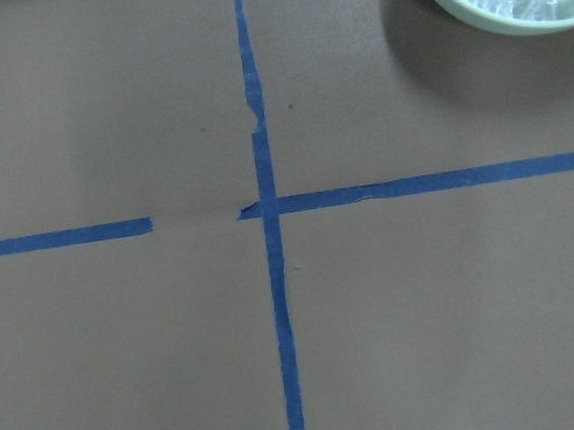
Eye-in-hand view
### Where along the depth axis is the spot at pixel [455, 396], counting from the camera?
That's 12.1 inches.

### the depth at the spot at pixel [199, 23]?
About 12.9 inches.

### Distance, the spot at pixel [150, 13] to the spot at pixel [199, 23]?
Best guess: 1.3 inches.

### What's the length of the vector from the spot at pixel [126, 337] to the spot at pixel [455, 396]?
Somewhere around 7.7 inches.

